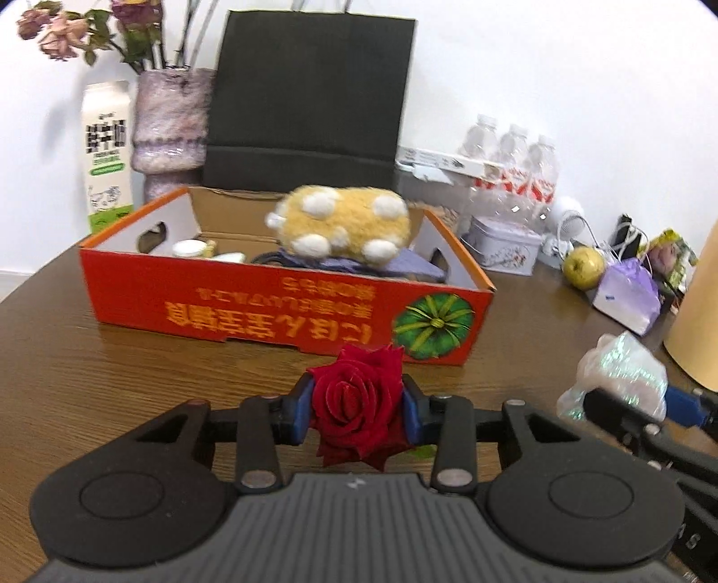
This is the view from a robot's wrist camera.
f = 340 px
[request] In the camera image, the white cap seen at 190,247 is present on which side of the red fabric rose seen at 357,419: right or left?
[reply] left
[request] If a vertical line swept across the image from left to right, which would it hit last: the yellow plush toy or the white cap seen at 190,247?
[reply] the yellow plush toy
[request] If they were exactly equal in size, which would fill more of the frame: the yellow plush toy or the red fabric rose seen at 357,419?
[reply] the red fabric rose
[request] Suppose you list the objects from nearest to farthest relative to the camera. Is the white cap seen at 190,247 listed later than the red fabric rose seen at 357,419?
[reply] yes
